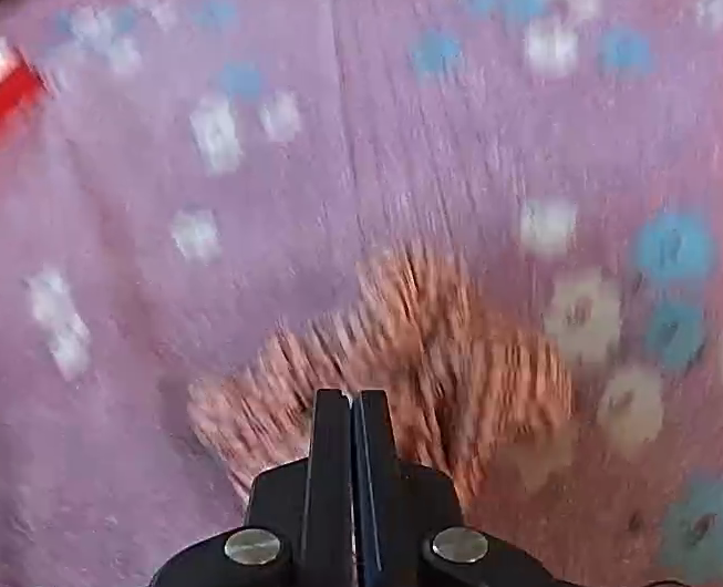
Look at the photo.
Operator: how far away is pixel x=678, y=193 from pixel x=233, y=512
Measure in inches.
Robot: 6.4 in
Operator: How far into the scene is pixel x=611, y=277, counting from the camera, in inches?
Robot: 7.3 in
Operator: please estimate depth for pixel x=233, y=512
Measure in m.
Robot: 0.181 m
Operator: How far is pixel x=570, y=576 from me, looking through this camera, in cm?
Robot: 14.2 cm
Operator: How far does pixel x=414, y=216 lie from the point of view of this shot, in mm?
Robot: 224 mm
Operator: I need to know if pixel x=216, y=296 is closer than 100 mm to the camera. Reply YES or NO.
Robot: NO
